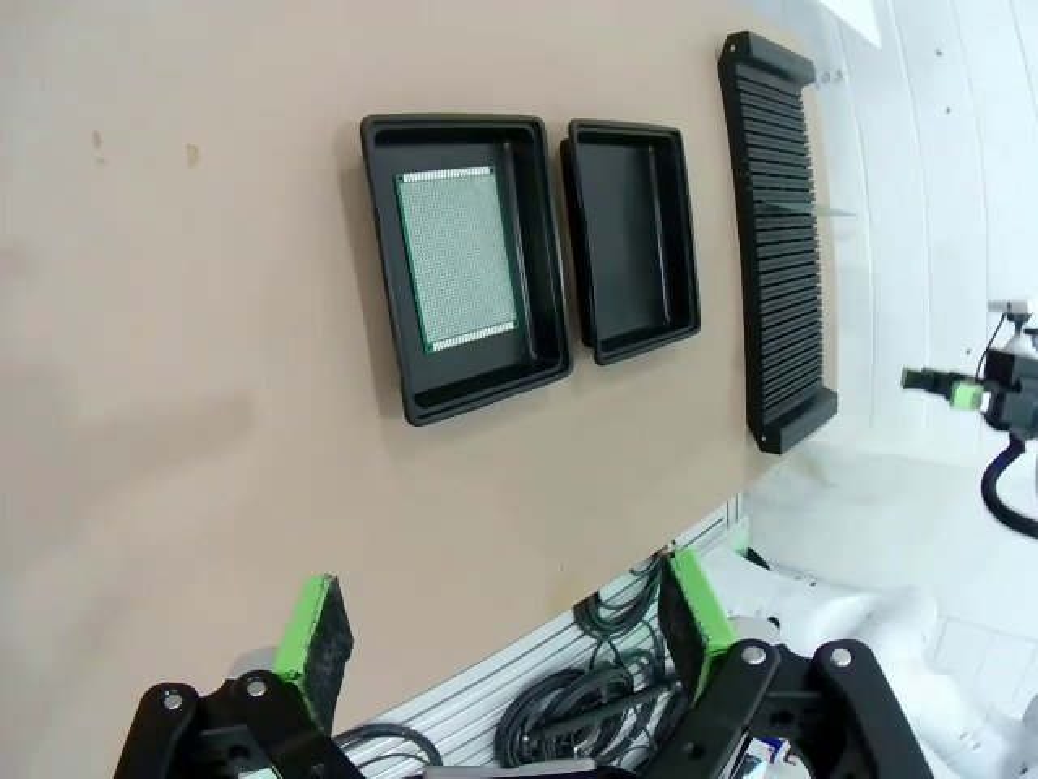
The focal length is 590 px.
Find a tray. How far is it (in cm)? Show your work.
Pixel: (625, 177)
Endpoints: (619, 123), (645, 351)
Size in the image = √((645 - 619)² + (351 - 123)²) = 229 px
Actual size ≈ 18.9 cm
Distance = focal length × actual size / size in the image = 590 × 18.9 / 229 = 48.7 cm
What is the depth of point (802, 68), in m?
0.587
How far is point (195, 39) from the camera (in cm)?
25.8
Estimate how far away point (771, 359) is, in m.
0.630
